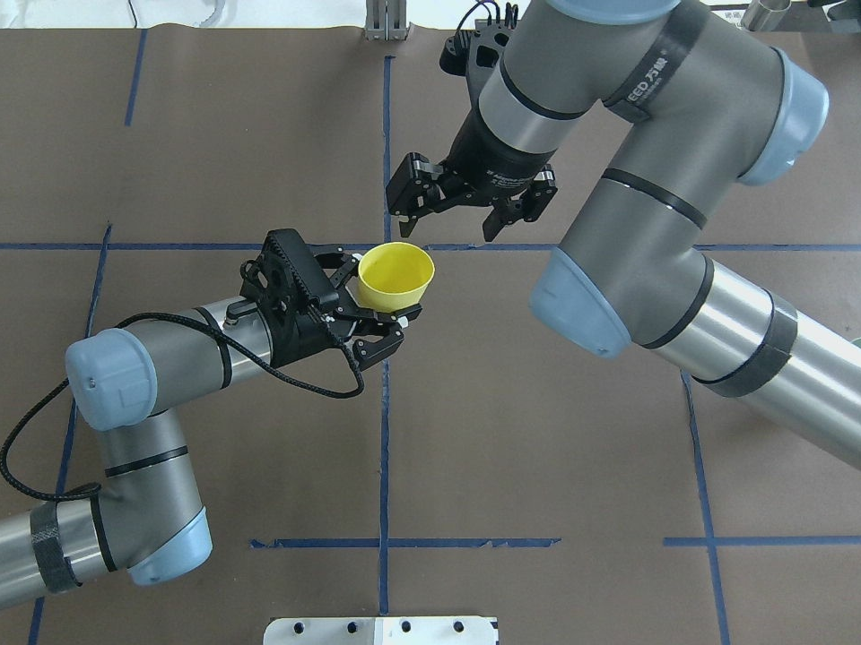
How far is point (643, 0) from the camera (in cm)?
35.1
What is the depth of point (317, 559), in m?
0.749
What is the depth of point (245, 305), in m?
0.532
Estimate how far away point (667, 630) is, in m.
0.725
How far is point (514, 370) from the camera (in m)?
0.835
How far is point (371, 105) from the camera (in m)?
0.983
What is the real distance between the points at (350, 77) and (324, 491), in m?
0.645
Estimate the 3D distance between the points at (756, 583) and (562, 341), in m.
0.364
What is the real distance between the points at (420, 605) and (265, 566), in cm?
18.8
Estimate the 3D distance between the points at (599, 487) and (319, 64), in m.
0.771
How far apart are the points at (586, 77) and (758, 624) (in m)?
0.676
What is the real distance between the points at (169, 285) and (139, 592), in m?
0.393
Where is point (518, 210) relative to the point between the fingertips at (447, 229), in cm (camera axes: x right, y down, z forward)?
6.7, -1.4, -3.0
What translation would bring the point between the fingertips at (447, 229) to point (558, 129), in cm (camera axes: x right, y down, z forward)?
6.6, -4.4, -18.8
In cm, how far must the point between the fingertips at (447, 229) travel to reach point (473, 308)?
24.4
